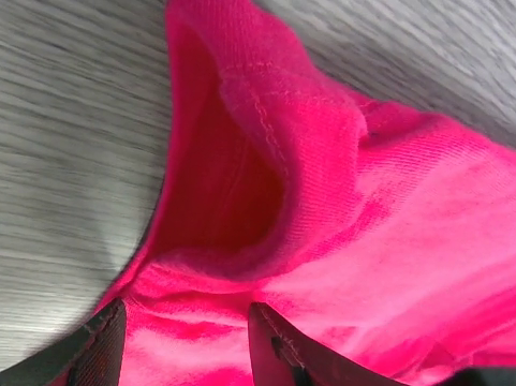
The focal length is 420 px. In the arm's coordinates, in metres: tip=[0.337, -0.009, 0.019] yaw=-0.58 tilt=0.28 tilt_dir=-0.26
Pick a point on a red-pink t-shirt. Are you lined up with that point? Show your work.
Red-pink t-shirt: at (412, 232)
Going straight down, the gripper lands at: (188, 306)
Offset right in the image ≈ 0.083 m
Offset up in the image ≈ 0.018 m
Image right, in the arm's axes = (cos(yaw), sin(yaw)) = (cos(-0.58), sin(-0.58)) = (0.836, -0.548)
Image up, in the arm's axes = (-sin(yaw), cos(yaw)) = (0.548, 0.836)
Move = offset right * image right + offset up * image up = 0.083 * (0.836, -0.548) + 0.018 * (0.548, 0.836) = (0.079, -0.030) m
Target = tip + move = (0.337, -0.009) + (0.079, -0.030) = (0.416, -0.039) m
Distance to move = sqrt(0.079^2 + (-0.030)^2) = 0.085 m
Lined up (within 0.02 m)? 0.085 >= 0.02, so no
